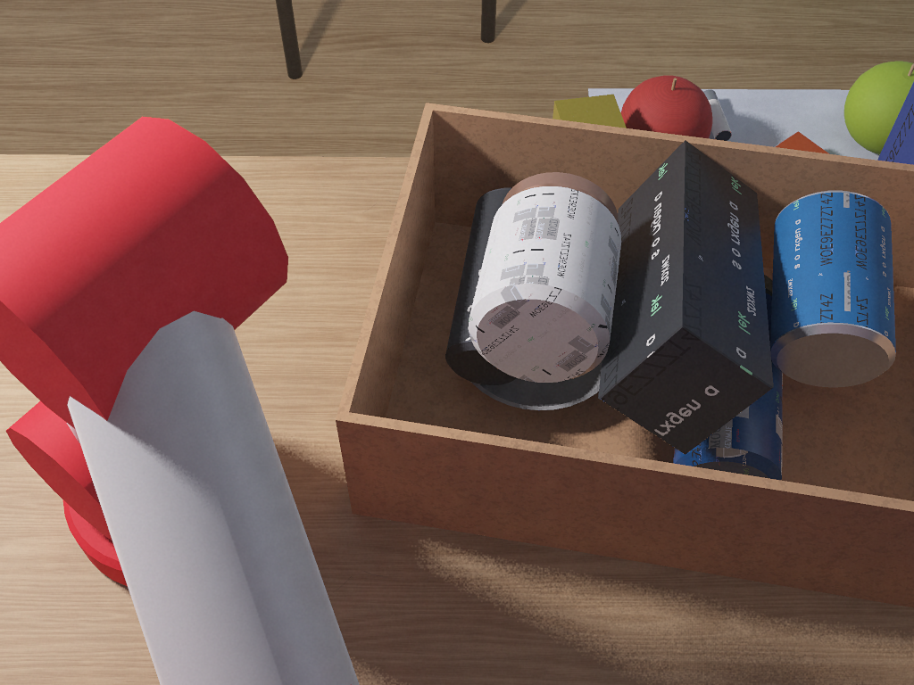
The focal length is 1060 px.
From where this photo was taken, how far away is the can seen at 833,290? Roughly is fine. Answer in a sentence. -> That's 64 cm.
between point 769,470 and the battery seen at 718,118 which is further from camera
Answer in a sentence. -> It would be the battery seen at 718,118.
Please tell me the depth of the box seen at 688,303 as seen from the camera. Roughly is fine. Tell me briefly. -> About 58 cm.
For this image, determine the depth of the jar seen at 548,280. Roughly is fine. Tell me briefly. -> 59 cm from the camera.
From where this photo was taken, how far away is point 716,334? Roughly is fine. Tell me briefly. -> 57 cm, roughly.
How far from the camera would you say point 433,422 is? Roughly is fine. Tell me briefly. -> Somewhere near 72 cm.
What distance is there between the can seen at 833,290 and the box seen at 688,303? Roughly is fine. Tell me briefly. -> Estimated: 12 cm.
